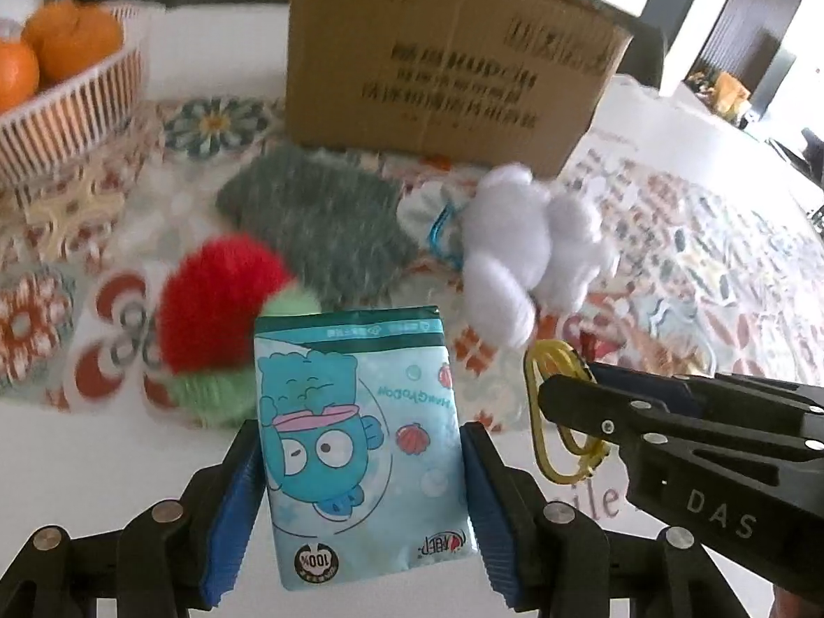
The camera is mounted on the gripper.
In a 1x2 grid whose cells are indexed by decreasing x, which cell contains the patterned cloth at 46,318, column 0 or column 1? Column 1.
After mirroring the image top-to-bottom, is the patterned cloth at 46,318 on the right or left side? Left.
